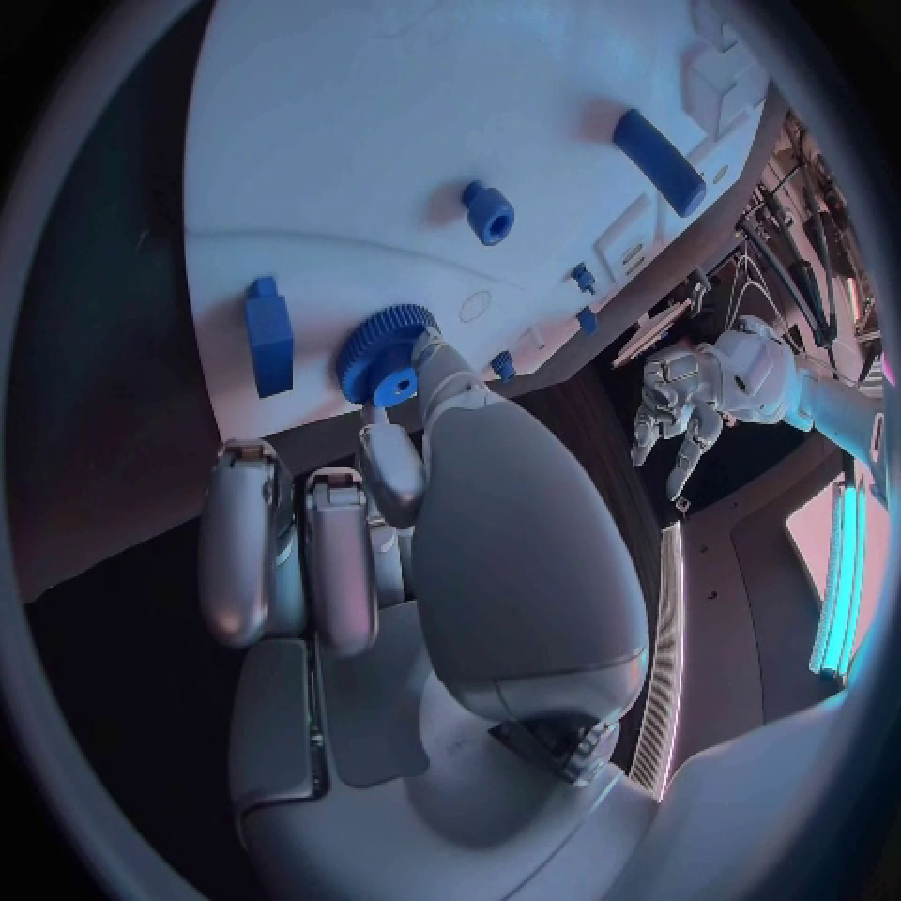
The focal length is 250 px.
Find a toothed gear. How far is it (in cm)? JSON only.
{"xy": [385, 355], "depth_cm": 11.9}
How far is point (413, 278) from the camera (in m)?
0.102
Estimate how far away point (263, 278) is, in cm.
6.1
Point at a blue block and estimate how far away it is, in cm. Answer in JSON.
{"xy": [269, 336], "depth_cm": 5.7}
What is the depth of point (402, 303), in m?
0.111
